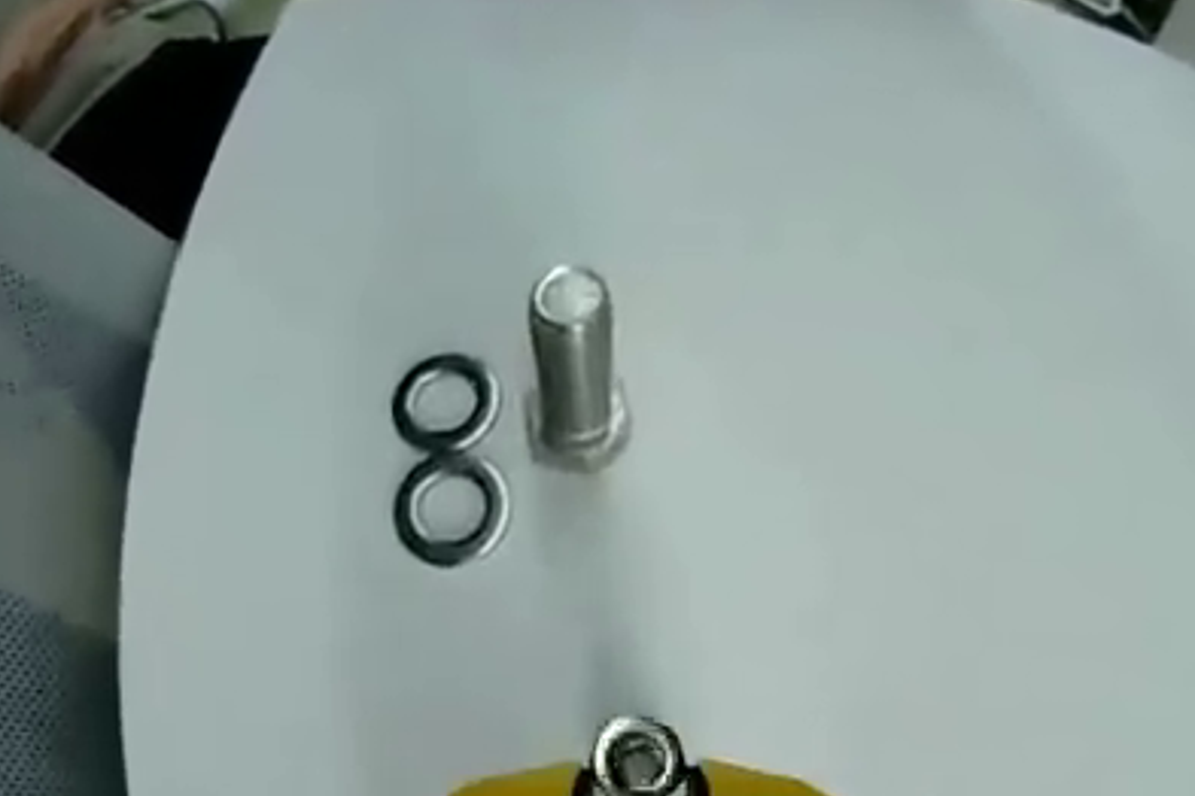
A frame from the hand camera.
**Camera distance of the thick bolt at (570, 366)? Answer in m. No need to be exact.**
0.15 metres

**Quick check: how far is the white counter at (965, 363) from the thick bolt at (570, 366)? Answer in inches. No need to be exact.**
6 inches

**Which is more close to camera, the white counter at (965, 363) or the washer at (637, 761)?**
the washer

